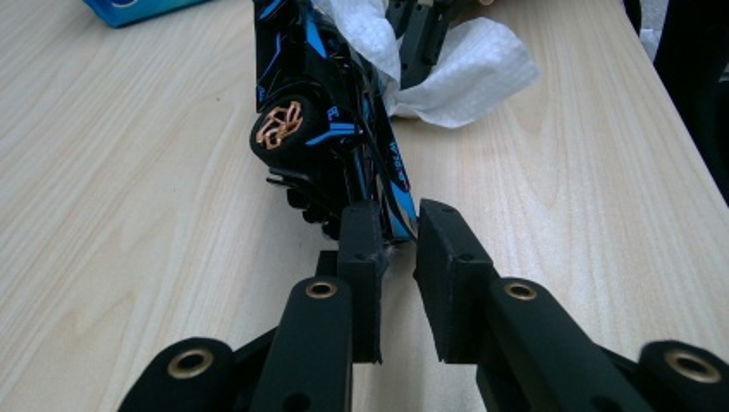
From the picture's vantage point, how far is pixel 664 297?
0.425ft

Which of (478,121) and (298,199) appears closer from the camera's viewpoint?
(298,199)

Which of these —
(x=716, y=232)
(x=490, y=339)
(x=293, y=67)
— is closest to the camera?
(x=490, y=339)

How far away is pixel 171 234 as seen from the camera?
0.17m

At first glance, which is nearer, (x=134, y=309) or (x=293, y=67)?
(x=293, y=67)

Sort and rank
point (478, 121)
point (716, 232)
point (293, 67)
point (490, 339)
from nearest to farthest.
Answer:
point (490, 339)
point (293, 67)
point (716, 232)
point (478, 121)

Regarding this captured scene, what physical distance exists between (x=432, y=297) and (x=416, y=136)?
114mm

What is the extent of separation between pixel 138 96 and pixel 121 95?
1.3 cm

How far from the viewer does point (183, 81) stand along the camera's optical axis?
0.770ft

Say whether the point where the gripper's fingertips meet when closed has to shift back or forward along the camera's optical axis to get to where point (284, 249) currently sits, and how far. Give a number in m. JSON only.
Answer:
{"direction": "forward", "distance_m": 0.044}

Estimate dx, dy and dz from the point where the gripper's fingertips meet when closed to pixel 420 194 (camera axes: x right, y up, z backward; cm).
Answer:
(1.5, 1.3, -5.2)

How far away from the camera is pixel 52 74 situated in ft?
0.83

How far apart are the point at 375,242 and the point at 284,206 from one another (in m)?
0.10

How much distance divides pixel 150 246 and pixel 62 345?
47 millimetres

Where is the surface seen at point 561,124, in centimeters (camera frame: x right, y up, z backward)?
(9.6, 4.0, -18.2)

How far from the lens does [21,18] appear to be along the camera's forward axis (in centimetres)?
30.9

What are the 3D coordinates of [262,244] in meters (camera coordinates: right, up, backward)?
(-0.044, -0.016, -0.160)

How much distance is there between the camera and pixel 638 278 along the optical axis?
134 millimetres

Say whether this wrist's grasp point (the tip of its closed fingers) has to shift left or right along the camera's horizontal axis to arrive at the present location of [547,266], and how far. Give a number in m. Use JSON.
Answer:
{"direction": "right", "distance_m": 0.060}

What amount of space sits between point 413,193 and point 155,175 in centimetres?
13.0

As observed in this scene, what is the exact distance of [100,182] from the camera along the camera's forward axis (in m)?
0.19

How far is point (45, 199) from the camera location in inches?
7.36

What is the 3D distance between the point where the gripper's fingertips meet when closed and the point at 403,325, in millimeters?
41

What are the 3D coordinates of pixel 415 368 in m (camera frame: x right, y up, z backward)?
(0.017, -0.055, -0.125)

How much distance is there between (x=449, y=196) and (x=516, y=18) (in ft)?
0.50

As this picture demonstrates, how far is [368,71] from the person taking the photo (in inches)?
5.32

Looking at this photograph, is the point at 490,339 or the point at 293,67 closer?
the point at 490,339
